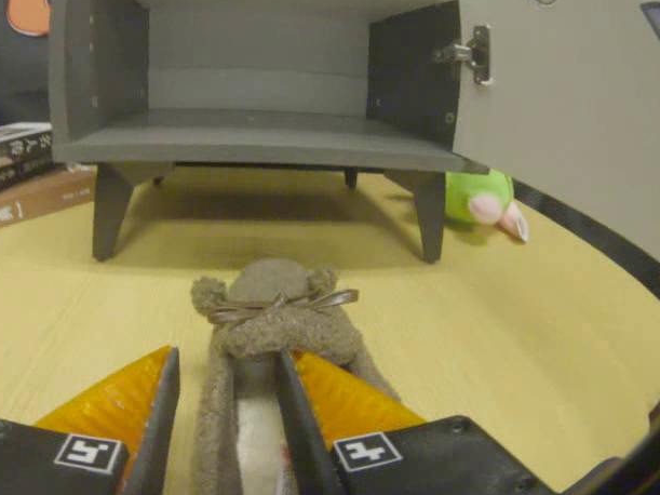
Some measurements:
range to the surface at (255, 81) = 450 mm
farther one between the surface at (131, 272) and the surface at (90, 454) = the surface at (131, 272)
distance from camera to the green plush toy at pixel (481, 200) = 437 mm
estimated depth of the surface at (389, 302) = 315 mm
camera depth of the shoe cabinet at pixel (266, 135) = 285 mm
